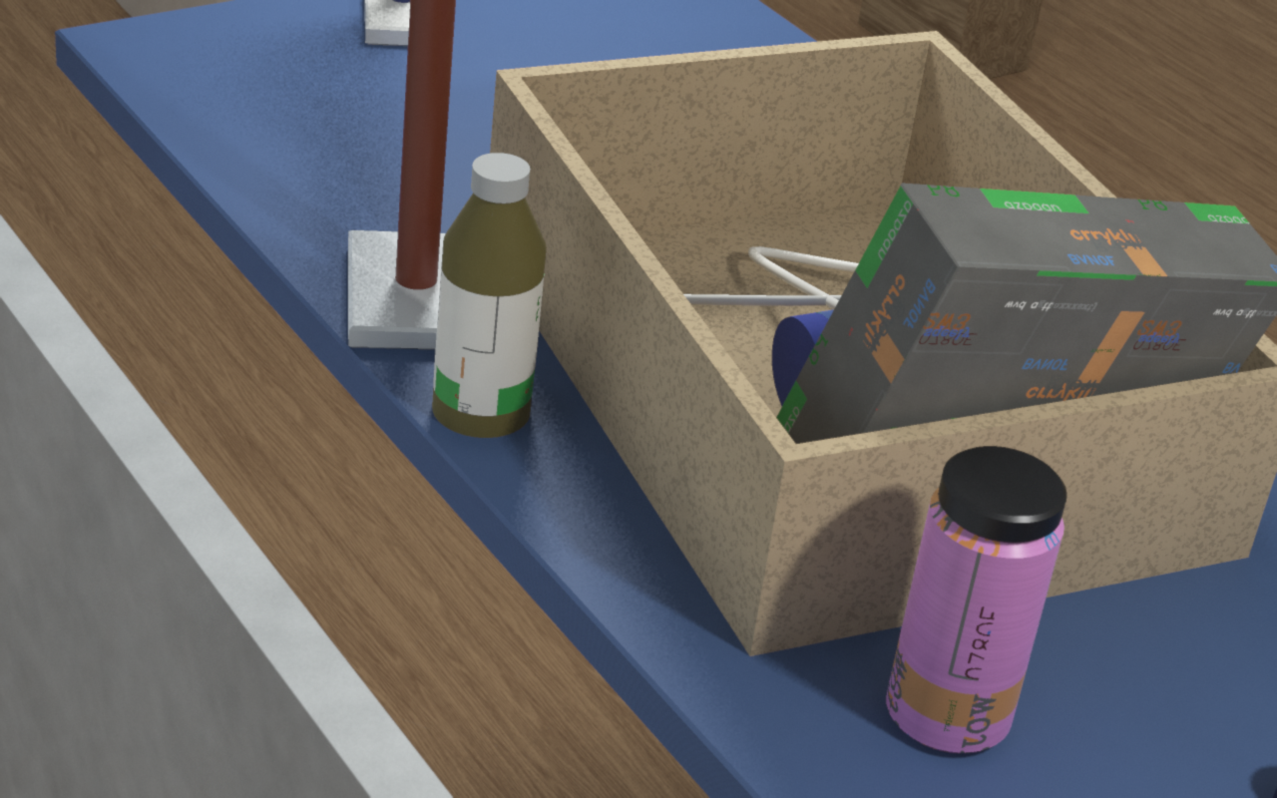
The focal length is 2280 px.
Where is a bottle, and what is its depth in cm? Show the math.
Location: (489, 304)
Endpoints: (477, 437), (503, 154)
Span in the image = √((503 − 477)² + (437 − 154)²) = 284 px
Actual span ≈ 16.1 cm
Distance = focal length × actual span ÷ span in the image = 2280 × 16.1 ÷ 284 = 129.3 cm
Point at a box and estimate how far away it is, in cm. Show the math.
Location: (1030, 307)
Endpoints: (1002, 190), (1037, 404)
Span in the image = √((1037 − 1002)² + (404 − 190)²) = 217 px
Actual span ≈ 10.9 cm
Distance = focal length × actual span ÷ span in the image = 2280 × 10.9 ÷ 217 = 114.5 cm
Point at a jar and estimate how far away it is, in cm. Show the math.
Location: (976, 598)
Endpoints: (942, 750), (1012, 448)
Span in the image = √((1012 − 942)² + (750 − 448)²) = 310 px
Actual span ≈ 14.9 cm
Distance = focal length × actual span ÷ span in the image = 2280 × 14.9 ÷ 310 = 109.6 cm
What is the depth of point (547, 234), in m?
1.31
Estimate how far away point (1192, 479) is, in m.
1.18
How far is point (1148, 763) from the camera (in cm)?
109.2
